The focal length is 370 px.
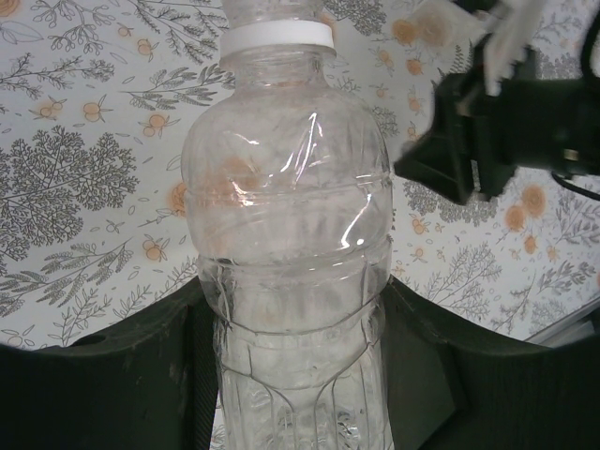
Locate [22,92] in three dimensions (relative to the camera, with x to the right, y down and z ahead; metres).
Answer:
(-0.201, -0.098, 0.266)

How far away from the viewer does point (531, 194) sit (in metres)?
0.445

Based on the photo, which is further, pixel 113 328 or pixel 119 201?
pixel 119 201

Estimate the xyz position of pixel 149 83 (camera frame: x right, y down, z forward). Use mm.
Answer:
(-120, -116, 298)

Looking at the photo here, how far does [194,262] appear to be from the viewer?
29.8 centimetres

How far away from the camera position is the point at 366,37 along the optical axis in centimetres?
37.8

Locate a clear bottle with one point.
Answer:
(286, 202)

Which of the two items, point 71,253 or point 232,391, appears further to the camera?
point 71,253

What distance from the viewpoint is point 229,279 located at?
0.098 metres

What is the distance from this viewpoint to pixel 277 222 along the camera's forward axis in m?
0.092

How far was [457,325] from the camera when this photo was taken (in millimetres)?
84

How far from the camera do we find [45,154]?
268mm

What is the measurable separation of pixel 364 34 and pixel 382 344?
0.357 meters

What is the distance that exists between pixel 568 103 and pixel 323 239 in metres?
0.205

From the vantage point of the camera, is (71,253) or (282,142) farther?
(71,253)

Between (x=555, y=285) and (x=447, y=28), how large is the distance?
1.098 ft

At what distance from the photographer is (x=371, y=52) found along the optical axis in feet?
1.246

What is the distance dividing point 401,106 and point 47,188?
0.333 m
